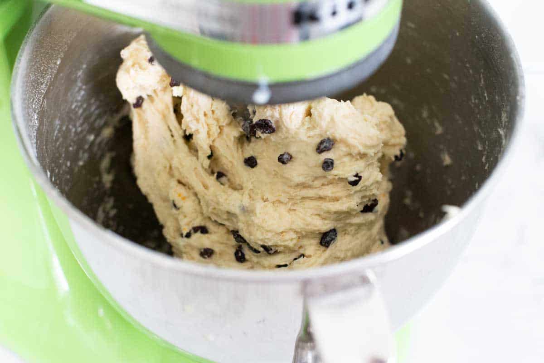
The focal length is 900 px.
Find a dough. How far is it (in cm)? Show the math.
Location: (256, 176)
Edges: (134, 136), (386, 206)
Span in pixels = sqrt((386 - 134)^2 + (206 - 136)^2) = 262 px
Real span: about 12.5 cm
Depth = focal length * real span / span in pixels = 900 * 12.5 / 262 = 42.9 cm
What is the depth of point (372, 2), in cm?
29.6
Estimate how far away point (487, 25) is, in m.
0.385
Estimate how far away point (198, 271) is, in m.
0.303
